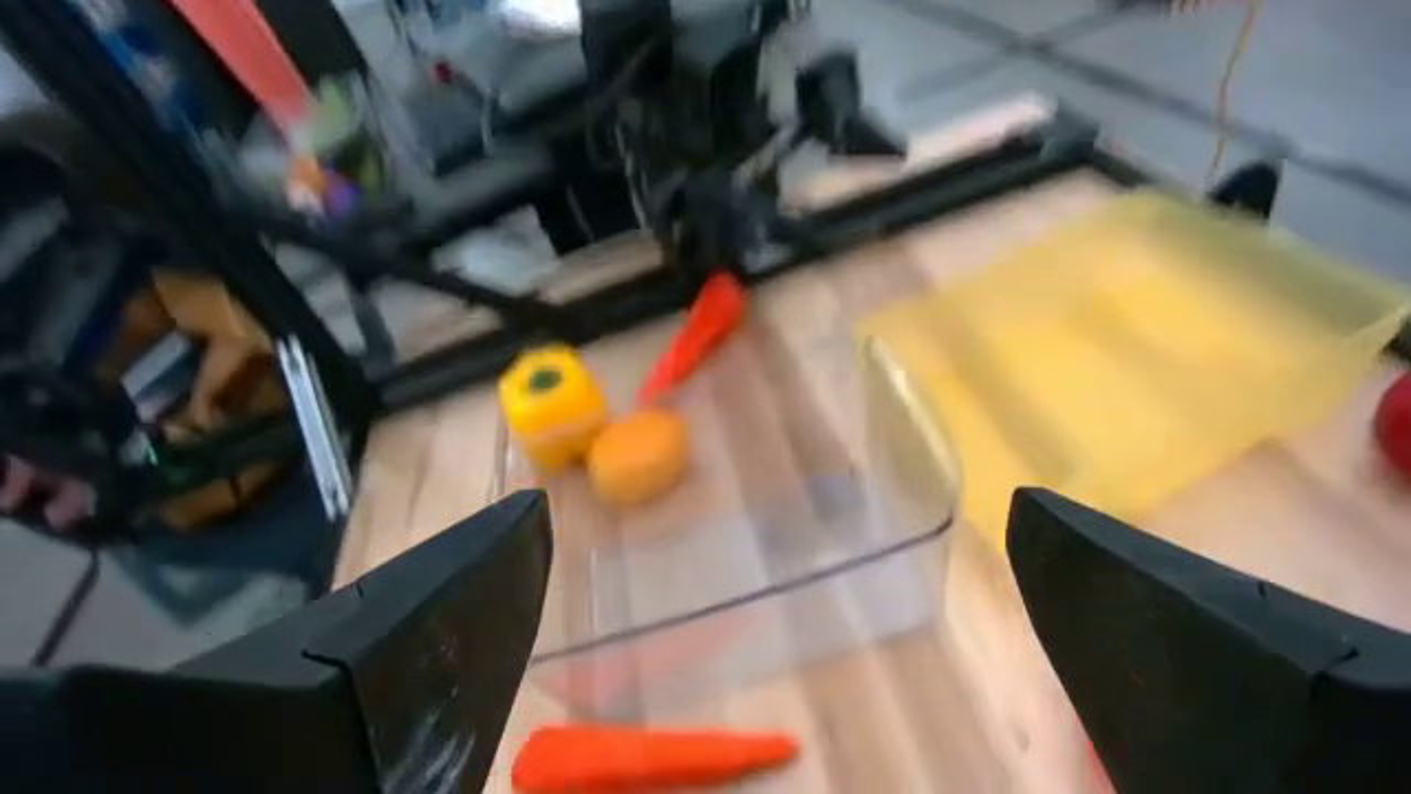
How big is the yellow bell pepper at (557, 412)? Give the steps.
True size: about 9.3 cm
Edges: (519, 359), (585, 450)
Size in pixels = sqrt((585 - 519)^2 + (450 - 359)^2) = 112 px
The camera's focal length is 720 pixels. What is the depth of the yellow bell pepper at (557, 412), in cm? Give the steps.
Distance = focal length * true size / size in pixels = 720 * 9.3 / 112 = 59.8 cm
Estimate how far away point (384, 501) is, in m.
0.594
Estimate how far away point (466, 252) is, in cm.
98.7
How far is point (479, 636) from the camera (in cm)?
8.2
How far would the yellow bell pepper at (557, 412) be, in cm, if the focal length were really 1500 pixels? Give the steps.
Distance = focal length * true size / size in pixels = 1500 * 9.3 / 112 = 124.6 cm
